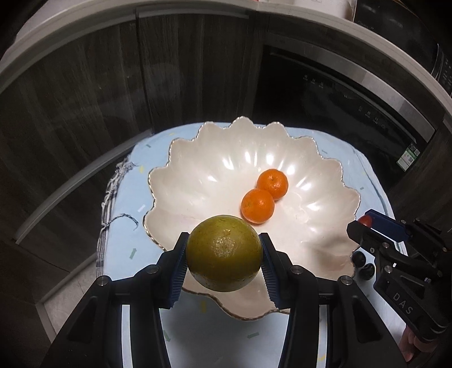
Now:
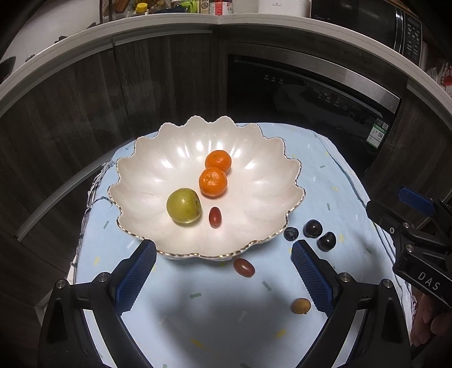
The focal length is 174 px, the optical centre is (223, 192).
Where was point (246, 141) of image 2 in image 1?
[300, 157]
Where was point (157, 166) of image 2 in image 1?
[197, 178]
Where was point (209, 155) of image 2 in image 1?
[262, 174]
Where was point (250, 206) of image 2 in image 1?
[305, 236]
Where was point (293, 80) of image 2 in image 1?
[335, 87]
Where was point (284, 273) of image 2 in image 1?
hidden
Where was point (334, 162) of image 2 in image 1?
[370, 183]
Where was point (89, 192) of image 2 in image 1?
[103, 204]
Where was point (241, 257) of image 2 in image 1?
hidden
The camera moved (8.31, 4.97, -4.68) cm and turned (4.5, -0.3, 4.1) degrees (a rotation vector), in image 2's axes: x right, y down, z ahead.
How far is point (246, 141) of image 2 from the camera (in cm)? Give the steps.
Same point in image 1: (300, 157)
Lens distortion: too large to triangulate
Depth by eye ≈ 32.2 cm
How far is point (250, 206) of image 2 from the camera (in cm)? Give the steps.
Same point in image 1: (305, 236)
Lens distortion: too large to triangulate
Depth by eye ≈ 26.7 cm
